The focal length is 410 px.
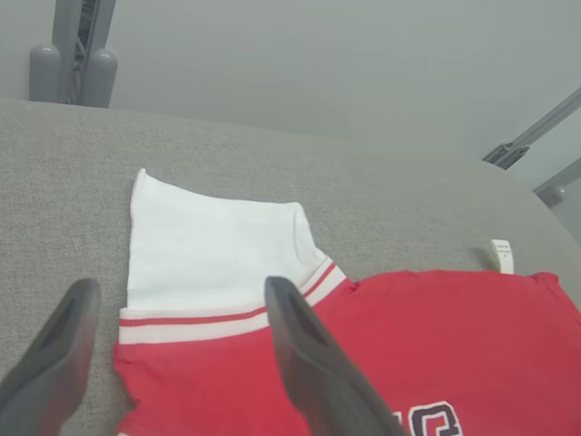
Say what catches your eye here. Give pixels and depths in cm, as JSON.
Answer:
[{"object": "garment", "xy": [411, 342], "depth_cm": 29.6}]

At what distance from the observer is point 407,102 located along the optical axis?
0.87m

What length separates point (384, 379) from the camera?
0.26 meters

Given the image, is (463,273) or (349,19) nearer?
(463,273)

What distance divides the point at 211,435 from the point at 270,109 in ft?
2.11

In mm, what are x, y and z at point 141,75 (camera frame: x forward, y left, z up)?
(604, 219, 212)

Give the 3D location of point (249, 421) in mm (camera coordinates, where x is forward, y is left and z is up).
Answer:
(194, 19, -99)

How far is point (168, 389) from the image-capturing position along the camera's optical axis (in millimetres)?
180

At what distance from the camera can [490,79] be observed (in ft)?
2.95

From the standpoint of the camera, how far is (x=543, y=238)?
562 mm

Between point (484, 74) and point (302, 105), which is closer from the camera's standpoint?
point (302, 105)

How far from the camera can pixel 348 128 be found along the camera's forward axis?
0.87 meters

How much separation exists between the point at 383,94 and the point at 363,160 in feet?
1.37

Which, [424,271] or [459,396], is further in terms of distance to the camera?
[424,271]

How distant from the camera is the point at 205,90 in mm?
669

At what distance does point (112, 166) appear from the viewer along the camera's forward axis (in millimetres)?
267

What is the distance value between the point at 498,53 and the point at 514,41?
29 mm

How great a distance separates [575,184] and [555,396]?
83.0cm
